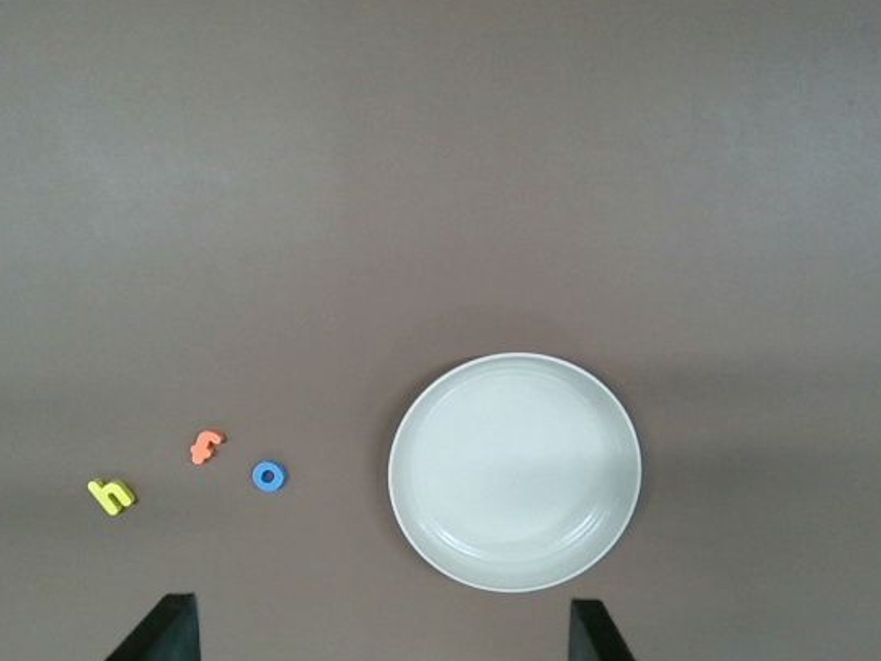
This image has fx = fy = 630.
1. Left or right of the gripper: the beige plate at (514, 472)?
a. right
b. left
a. right
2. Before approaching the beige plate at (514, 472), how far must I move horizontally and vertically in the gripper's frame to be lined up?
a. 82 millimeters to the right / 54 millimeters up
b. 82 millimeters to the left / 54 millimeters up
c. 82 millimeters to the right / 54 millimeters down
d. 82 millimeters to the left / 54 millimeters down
c. 82 millimeters to the right / 54 millimeters down
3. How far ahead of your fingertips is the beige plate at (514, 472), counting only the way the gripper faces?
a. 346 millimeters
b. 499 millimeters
a. 346 millimeters
